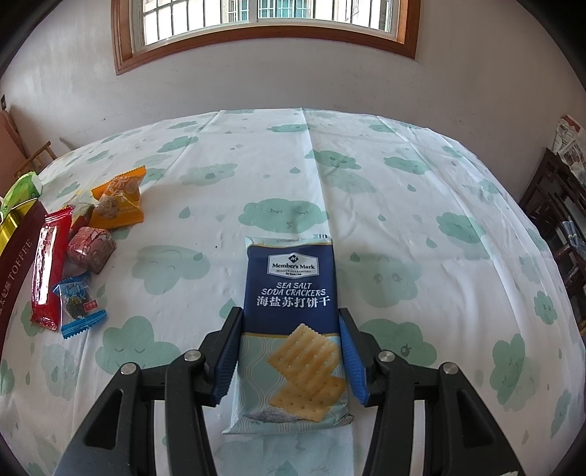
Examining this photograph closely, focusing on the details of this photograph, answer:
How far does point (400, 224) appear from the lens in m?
0.181

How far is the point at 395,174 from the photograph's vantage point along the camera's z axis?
23.8cm

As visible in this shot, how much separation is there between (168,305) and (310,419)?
0.355ft

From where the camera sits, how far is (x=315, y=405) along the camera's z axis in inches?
3.23

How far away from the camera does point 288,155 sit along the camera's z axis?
25.3 centimetres

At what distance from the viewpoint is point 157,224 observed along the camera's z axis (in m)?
0.177

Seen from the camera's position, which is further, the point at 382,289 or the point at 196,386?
the point at 382,289

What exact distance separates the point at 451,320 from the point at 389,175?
177 millimetres

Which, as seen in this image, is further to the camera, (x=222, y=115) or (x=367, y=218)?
(x=222, y=115)

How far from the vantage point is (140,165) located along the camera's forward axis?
255 millimetres

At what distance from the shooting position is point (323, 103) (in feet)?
2.933

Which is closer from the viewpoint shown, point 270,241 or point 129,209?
point 270,241

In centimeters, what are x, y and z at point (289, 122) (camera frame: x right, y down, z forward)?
(0.1, -22.2, 33.8)

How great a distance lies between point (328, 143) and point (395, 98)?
950mm

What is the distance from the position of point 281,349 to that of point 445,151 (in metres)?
0.444

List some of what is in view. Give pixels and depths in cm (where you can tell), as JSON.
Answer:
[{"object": "orange packet", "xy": [119, 200], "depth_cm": 16.8}, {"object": "blue candy", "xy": [79, 302]}, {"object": "pink wrapped sweet", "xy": [90, 247]}]

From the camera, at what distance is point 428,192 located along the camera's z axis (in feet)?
0.718

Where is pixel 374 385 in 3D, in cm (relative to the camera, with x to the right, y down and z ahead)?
(3.0, 4.6, 6.5)
